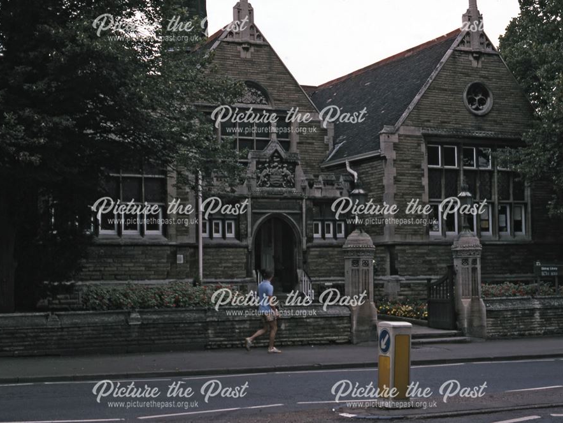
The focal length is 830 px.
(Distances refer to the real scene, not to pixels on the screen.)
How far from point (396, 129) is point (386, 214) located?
3061mm

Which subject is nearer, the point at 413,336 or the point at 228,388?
the point at 228,388

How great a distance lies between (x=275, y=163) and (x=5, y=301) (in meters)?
11.9

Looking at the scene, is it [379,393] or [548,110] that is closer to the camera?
[379,393]

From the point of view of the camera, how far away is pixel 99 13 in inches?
723

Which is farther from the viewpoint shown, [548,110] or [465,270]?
[548,110]

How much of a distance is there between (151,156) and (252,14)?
1230 centimetres

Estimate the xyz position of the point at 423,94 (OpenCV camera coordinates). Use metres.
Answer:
(5.20, -4.28, 30.32)

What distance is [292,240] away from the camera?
98.0 ft

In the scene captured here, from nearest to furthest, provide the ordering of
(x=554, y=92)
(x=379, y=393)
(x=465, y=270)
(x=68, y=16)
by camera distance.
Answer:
(x=379, y=393)
(x=68, y=16)
(x=465, y=270)
(x=554, y=92)

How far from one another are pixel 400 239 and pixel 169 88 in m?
12.7

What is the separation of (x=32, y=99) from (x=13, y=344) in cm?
540

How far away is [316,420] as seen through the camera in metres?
10.1

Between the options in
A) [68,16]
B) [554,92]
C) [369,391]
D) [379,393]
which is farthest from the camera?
[554,92]

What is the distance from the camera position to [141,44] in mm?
19662

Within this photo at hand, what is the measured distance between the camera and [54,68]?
17.5 meters

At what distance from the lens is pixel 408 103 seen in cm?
3056

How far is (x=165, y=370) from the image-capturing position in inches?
632

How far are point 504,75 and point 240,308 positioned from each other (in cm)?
1674

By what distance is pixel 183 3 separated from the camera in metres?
21.6

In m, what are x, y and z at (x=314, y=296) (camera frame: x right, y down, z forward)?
(1.17, 2.95, 28.86)

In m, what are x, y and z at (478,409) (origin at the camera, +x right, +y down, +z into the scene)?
(2.56, 2.57, 10.73)

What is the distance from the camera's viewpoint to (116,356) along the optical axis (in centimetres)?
1849
